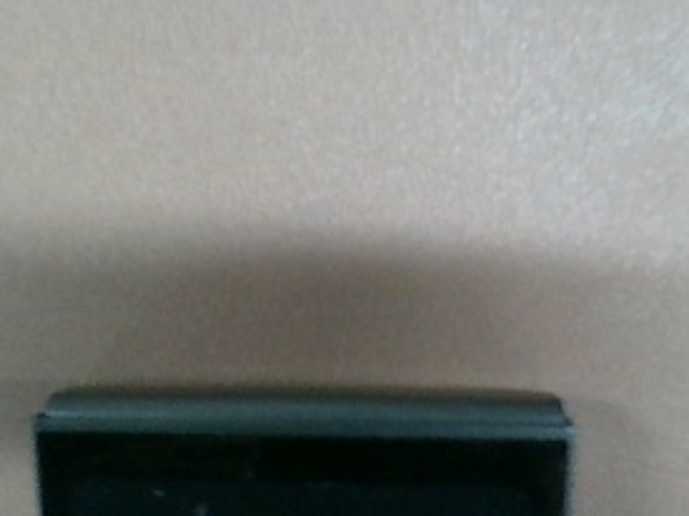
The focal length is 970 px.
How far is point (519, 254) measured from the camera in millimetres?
137

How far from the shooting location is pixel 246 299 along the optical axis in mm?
141

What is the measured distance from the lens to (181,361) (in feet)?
0.465

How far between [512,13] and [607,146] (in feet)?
0.073

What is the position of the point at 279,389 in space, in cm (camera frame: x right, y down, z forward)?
(-0.9, 1.9, 14.0)

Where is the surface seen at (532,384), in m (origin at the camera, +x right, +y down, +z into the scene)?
(0.027, 0.018, 0.137)

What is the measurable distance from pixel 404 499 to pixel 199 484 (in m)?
0.027

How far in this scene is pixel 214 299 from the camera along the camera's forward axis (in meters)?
0.141

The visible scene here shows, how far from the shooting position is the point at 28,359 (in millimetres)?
144

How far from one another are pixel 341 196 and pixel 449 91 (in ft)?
0.068

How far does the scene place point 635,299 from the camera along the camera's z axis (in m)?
0.136

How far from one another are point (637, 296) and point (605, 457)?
23 millimetres

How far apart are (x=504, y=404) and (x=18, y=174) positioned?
0.077 meters

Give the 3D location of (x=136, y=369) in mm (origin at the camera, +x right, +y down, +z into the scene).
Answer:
(-30, 17, 142)

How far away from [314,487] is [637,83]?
2.76 inches

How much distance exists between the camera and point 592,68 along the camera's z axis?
0.444 feet

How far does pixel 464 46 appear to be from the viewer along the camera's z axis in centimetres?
13.7

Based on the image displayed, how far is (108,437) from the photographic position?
0.410 feet
